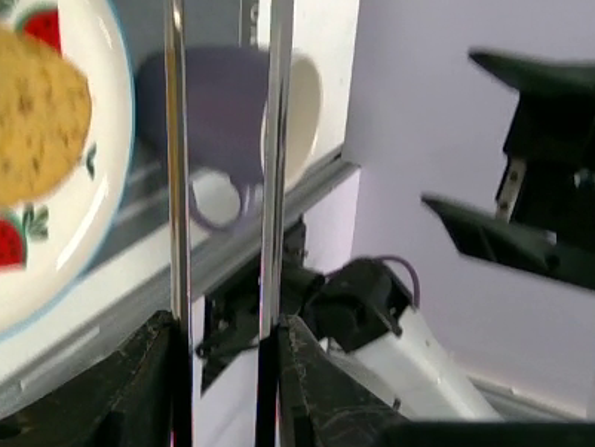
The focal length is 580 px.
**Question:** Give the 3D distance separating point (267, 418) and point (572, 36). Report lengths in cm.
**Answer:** about 67.5 centimetres

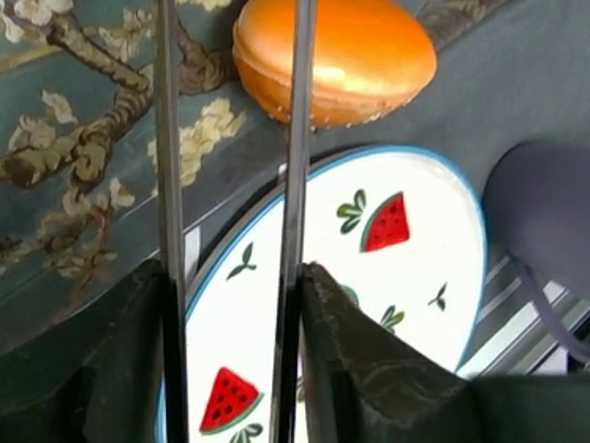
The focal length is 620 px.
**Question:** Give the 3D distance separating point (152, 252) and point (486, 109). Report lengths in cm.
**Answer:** about 19.6 centimetres

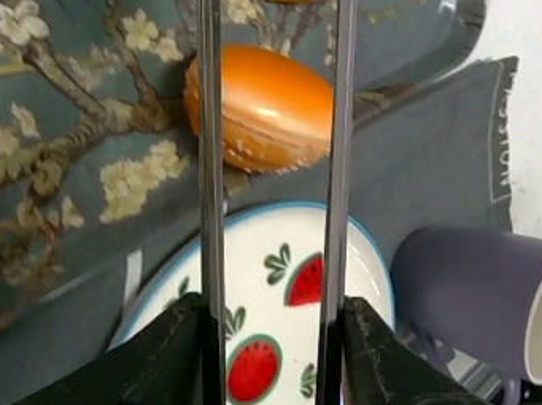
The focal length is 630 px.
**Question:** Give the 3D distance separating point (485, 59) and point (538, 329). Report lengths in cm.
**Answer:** about 18.6 centimetres

